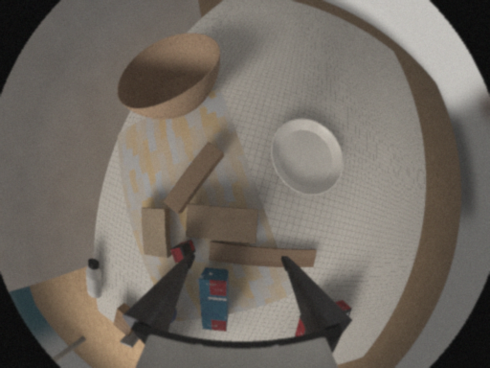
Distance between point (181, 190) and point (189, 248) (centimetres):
9.4 centimetres
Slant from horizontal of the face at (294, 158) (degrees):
0°
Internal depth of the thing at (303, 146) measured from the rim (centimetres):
1.5 centimetres
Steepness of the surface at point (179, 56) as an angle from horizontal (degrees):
68°
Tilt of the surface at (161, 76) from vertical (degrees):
31°
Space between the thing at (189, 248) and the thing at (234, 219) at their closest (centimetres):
1.0 centimetres
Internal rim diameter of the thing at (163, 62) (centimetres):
19.1 centimetres
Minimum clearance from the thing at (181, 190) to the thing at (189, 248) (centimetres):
4.9 centimetres
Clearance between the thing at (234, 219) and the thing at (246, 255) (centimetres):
0.8 centimetres
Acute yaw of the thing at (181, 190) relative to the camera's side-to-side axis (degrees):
54°
